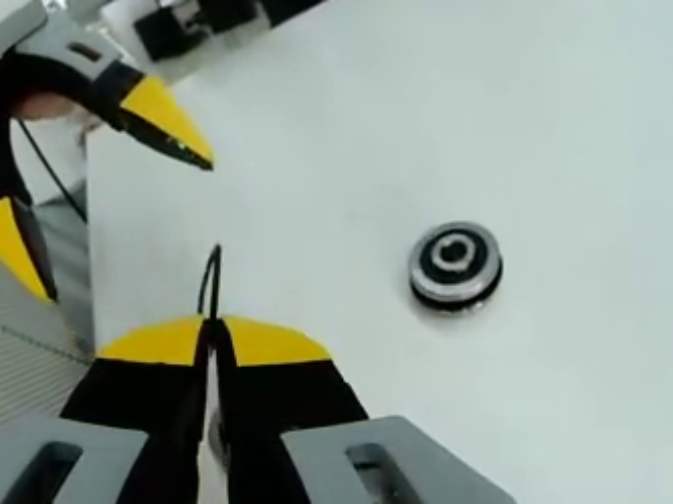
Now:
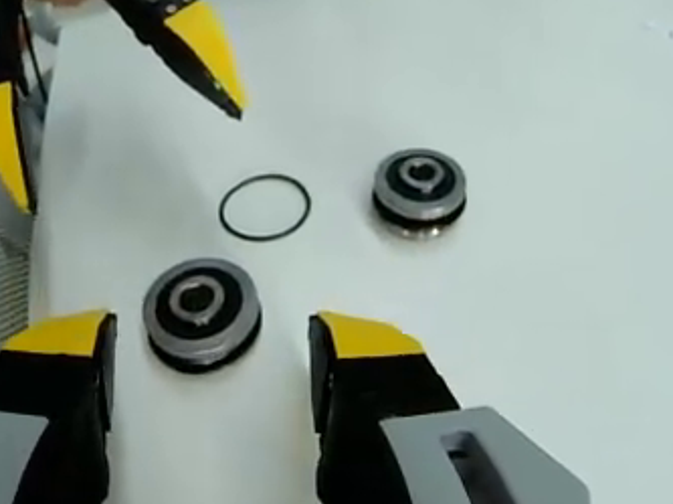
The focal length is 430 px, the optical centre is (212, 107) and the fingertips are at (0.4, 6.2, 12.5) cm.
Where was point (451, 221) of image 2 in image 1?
[492, 291]
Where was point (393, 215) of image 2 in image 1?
[433, 301]
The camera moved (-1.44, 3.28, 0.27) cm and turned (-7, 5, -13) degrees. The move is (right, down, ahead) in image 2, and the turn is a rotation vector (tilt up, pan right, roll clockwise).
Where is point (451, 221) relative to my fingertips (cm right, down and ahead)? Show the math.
In image 1: (492, 291)
Lens distortion: too large to triangulate
Depth ≈ 15.3 cm
Right of the camera ≈ 9.9 cm
Down from the camera ≈ 4.7 cm
From the fingertips = (right, down, depth) − fingertips = (9.9, 4.7, 15.3) − (0.4, 6.2, 12.5) = (9.5, -1.5, 2.8) cm
Between the fingers? no
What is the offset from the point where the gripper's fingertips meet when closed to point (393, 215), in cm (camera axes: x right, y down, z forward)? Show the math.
In image 1: (433, 301)
Lens distortion: too large to triangulate
Depth ≈ 16.1 cm
Right of the camera ≈ 7.4 cm
Down from the camera ≈ 4.4 cm
From the fingertips = (right, down, depth) − fingertips = (7.4, 4.4, 16.1) − (0.4, 6.2, 12.5) = (7.0, -1.8, 3.6) cm
Between the fingers? no
